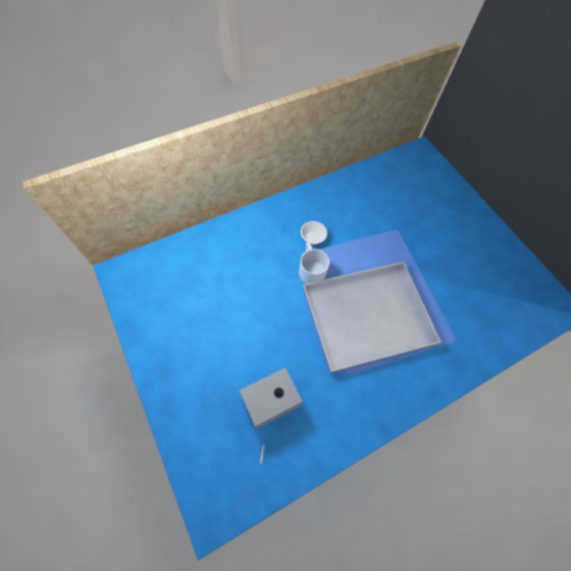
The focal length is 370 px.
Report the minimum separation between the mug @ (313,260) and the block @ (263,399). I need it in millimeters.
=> 259
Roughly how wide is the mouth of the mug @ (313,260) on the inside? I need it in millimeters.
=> 74
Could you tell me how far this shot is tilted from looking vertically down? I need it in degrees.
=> 26
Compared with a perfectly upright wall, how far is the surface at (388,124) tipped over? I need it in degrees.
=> 0
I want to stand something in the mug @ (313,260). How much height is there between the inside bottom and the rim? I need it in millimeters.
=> 61
